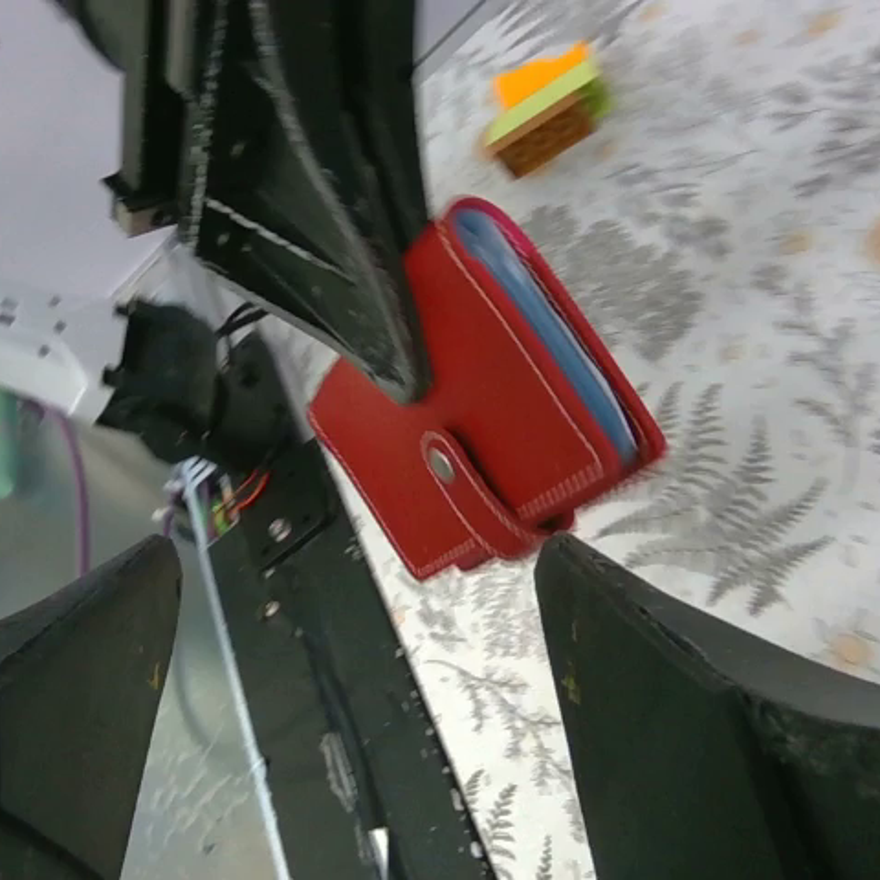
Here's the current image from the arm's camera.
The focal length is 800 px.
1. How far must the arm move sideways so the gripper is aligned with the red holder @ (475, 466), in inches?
1.2 in to the right
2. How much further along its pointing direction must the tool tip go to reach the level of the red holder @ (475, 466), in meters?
0.052 m
